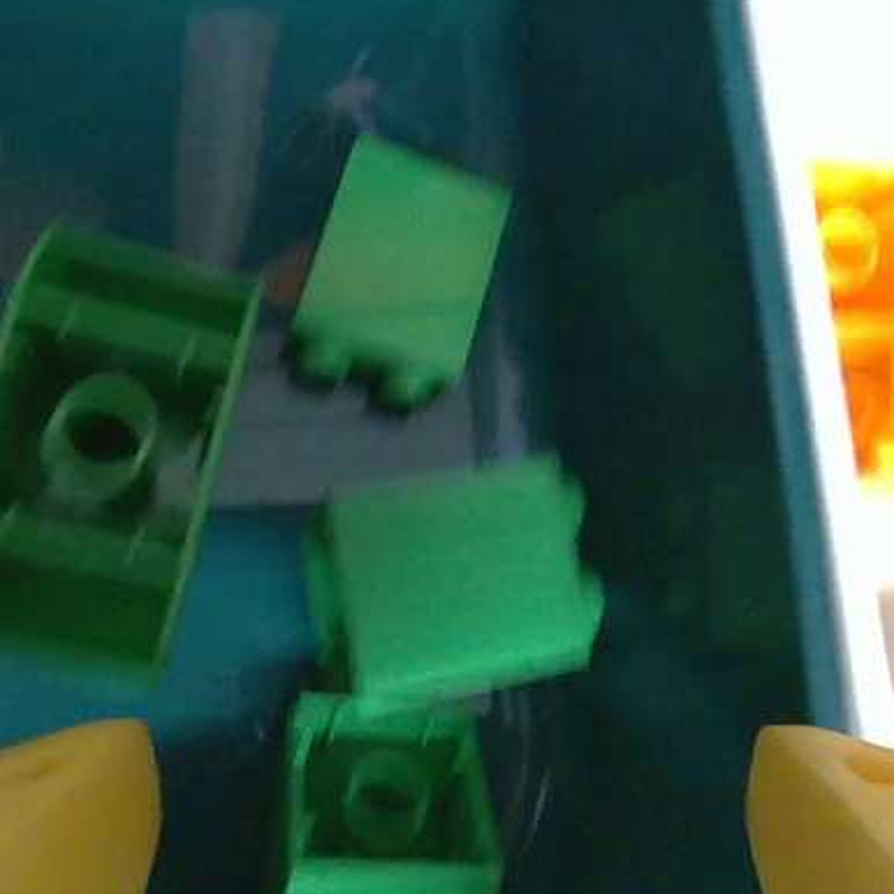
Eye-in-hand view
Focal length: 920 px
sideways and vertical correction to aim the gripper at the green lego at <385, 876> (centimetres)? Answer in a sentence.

The move is 0.9cm left and 4.4cm down.

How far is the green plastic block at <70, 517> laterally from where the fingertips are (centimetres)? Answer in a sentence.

That's 5.1cm left.

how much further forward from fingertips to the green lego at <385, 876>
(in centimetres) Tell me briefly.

Around 2.1cm to go.

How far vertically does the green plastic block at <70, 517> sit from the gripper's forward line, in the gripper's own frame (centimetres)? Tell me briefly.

Estimate: 0.8cm up.

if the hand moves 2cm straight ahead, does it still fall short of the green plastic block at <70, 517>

Yep

